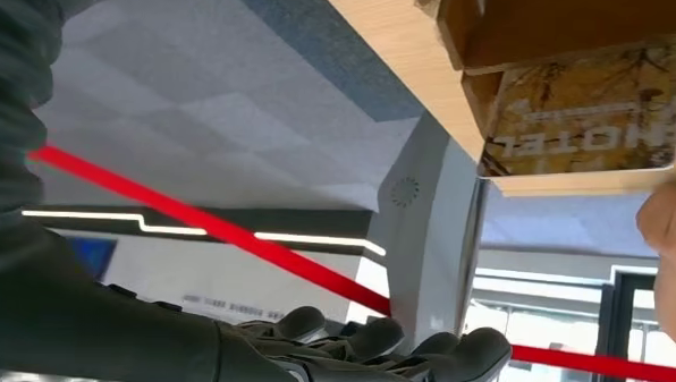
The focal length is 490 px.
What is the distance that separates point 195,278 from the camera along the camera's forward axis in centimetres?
457.0

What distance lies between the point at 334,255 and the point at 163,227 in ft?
8.445

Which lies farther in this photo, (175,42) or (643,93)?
(175,42)

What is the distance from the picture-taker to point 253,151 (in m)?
2.953

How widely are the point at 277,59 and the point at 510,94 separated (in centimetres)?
182.7

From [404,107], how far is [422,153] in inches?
25.07

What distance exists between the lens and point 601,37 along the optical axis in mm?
145

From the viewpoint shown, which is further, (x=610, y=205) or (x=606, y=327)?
(x=606, y=327)

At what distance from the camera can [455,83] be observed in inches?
15.25

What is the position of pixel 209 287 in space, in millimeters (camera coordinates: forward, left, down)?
(4369, 1131, 861)

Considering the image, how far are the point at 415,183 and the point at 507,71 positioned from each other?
3.821ft

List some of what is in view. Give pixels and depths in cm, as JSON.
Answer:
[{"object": "hotel card", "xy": [584, 109], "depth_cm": 13.7}]

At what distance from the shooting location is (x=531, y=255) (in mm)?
3377

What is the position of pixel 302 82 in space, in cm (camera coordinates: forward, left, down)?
(200.2, 13.7, -43.2)

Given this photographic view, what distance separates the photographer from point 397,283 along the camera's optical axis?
1.225m

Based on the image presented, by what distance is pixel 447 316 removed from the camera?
50.20 inches

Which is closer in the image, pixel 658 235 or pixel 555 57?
pixel 555 57

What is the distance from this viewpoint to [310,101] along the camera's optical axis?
6.995ft
